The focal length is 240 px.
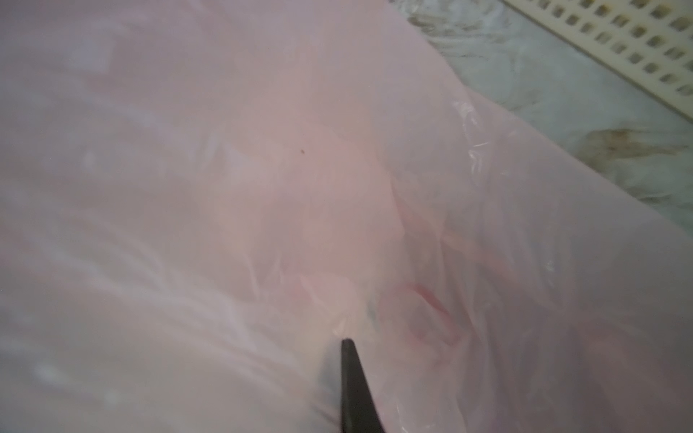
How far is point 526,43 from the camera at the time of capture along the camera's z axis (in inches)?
7.04

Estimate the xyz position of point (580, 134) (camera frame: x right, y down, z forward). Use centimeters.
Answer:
(16.1, -5.0, 16.3)

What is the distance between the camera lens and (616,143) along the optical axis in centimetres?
15.9

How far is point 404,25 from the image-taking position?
19.6 centimetres

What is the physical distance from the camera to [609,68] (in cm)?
16.8

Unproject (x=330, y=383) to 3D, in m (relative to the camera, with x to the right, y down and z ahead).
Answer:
(-0.003, 0.046, 0.071)

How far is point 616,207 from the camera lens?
0.147m

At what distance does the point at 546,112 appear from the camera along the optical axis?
0.169 m

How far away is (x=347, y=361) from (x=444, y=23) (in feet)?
0.756

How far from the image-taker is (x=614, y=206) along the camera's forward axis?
14.7cm

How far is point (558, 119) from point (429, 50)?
102mm

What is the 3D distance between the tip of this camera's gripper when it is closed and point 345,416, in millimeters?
29

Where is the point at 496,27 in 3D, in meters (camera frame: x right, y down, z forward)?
(0.118, -0.133, 0.184)

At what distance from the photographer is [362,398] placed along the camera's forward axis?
0.066 metres

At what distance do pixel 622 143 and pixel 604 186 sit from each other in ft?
0.115

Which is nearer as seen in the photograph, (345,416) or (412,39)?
(345,416)

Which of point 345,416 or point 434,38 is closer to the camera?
point 345,416

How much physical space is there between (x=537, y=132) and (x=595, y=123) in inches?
1.51

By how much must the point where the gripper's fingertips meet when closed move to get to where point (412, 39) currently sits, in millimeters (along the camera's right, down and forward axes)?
(55, -180, 97)

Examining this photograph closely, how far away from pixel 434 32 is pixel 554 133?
0.112m

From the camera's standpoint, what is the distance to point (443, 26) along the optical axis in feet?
0.627

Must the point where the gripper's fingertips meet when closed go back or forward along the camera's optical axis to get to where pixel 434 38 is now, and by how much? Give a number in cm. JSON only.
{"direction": "forward", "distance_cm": 9.5}

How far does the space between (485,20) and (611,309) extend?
0.201m
